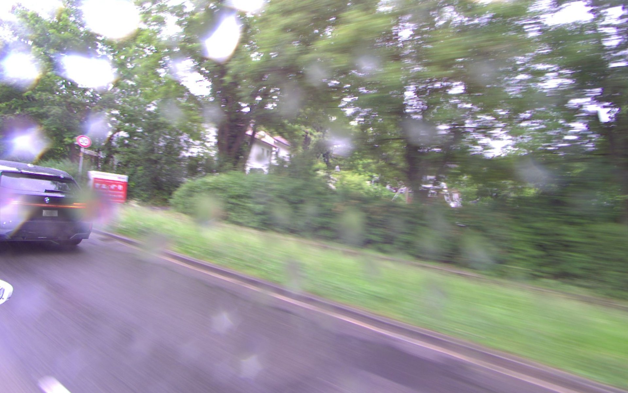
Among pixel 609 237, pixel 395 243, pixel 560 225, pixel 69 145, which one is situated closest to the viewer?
pixel 609 237

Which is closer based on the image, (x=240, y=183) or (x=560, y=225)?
(x=560, y=225)

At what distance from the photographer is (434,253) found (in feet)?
28.4

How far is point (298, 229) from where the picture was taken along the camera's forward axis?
10.4 m

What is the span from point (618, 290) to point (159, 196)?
2040 centimetres

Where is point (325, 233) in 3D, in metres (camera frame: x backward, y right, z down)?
(-9.92, 0.31, 0.84)

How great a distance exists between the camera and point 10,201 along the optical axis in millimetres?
4852

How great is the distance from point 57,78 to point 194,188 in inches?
414

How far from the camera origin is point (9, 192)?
4496 millimetres

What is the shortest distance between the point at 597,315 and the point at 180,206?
12.8 m

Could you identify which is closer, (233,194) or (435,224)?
(435,224)

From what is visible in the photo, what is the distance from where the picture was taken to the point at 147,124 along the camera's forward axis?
18362mm

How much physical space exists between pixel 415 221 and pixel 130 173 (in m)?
16.1

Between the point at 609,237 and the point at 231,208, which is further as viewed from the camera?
the point at 231,208

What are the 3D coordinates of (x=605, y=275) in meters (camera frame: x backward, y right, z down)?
(-6.89, 6.19, 1.44)

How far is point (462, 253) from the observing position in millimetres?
8269

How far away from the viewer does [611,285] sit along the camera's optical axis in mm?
6810

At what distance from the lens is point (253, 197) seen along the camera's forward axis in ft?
36.4

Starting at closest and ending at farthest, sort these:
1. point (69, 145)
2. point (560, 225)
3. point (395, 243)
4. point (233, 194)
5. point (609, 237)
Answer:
point (609, 237), point (560, 225), point (395, 243), point (233, 194), point (69, 145)

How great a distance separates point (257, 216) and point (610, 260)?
29.8 ft

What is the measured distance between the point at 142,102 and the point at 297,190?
43.5 feet

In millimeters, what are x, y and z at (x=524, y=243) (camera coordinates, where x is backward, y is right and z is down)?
(-7572, 4910, 866)

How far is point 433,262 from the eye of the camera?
8.48m
